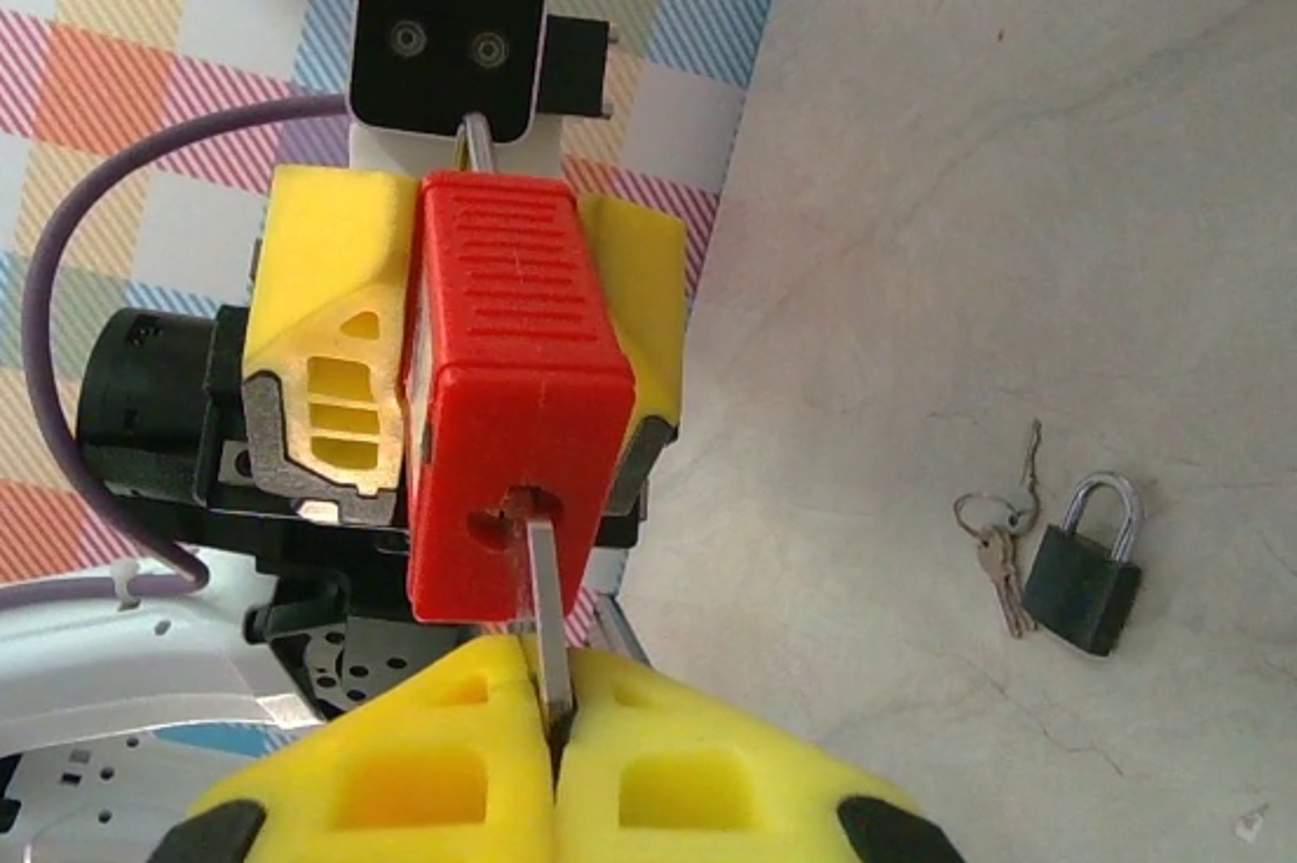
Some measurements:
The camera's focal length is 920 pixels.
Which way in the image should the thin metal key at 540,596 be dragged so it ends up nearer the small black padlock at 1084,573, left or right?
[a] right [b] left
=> [a] right
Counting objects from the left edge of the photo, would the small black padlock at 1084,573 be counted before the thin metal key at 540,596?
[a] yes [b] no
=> [b] no
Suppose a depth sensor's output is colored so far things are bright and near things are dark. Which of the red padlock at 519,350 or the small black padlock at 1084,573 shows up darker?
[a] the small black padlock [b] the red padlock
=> [b] the red padlock
